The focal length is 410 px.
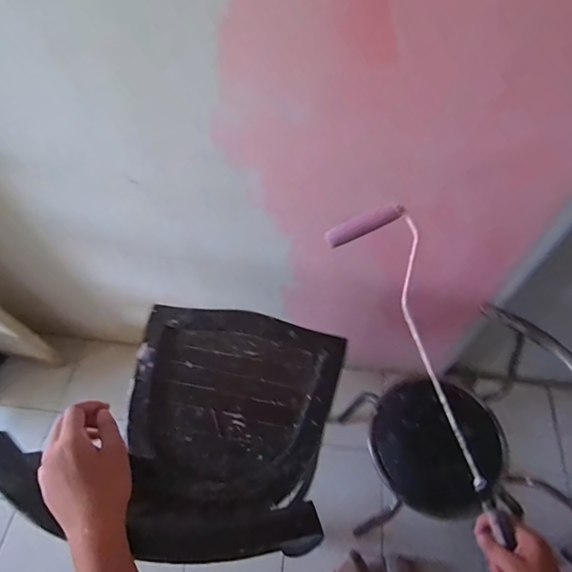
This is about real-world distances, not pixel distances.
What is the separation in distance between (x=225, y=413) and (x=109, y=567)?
0.461m

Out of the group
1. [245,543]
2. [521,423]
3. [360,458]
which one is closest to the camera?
[245,543]

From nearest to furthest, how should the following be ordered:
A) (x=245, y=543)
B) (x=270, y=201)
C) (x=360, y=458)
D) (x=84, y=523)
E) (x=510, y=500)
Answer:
(x=84, y=523)
(x=245, y=543)
(x=270, y=201)
(x=510, y=500)
(x=360, y=458)

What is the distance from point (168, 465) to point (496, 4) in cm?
88.9

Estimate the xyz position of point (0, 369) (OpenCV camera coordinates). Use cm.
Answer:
(-117.8, 34.4, 167.9)

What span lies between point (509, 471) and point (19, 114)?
1.360 meters

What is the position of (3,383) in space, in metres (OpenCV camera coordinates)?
(-1.171, 0.405, 1.690)

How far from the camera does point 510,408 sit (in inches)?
63.14

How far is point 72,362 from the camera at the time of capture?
5.839 feet

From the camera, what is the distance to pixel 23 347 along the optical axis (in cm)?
152.0

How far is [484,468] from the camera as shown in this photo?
40.36 inches

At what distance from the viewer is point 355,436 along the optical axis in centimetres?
142.4

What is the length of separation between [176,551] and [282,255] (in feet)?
2.419

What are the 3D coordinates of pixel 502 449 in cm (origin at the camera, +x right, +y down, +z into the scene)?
(54.4, 41.1, 102.6)

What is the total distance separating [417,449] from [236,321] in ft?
1.827

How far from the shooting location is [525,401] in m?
1.588

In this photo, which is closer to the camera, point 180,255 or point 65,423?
point 65,423

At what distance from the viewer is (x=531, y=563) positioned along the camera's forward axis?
1.645 ft

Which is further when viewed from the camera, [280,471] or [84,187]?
[84,187]

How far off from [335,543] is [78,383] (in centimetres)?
124.6

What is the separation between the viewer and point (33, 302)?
5.003ft

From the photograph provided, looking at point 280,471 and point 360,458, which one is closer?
point 280,471

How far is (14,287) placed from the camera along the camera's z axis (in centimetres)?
140.1
